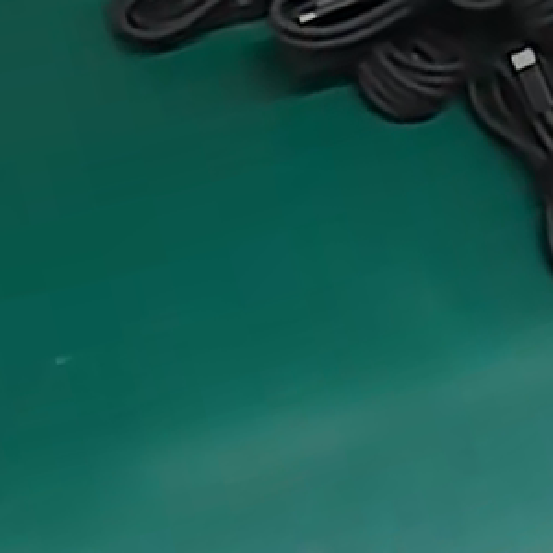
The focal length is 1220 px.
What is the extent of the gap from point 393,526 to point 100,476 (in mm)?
104

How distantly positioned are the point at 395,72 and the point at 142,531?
0.20 m

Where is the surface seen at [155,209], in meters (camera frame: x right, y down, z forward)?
(-0.048, -0.026, 0.488)

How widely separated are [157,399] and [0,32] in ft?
0.64

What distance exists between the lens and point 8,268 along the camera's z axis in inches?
18.48

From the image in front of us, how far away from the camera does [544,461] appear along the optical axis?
0.43 m

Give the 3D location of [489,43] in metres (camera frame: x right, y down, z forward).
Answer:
(0.083, -0.090, 0.486)

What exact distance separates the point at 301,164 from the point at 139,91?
0.273 feet

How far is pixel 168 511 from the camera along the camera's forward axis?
0.42 m

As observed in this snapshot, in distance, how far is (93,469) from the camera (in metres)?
0.42

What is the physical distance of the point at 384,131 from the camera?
49.7cm

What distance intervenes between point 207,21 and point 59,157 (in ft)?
0.27

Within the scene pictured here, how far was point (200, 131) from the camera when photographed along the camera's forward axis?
0.51 meters

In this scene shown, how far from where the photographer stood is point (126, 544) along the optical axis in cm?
41.5

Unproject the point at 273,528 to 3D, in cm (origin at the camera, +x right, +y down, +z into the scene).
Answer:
(-0.1, 8.6, 41.3)

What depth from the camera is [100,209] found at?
489 mm

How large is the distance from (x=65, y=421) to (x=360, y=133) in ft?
0.55

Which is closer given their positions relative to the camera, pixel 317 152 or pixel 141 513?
pixel 141 513

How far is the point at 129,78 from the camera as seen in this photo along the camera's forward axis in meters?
0.53

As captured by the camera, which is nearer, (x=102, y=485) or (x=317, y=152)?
(x=102, y=485)
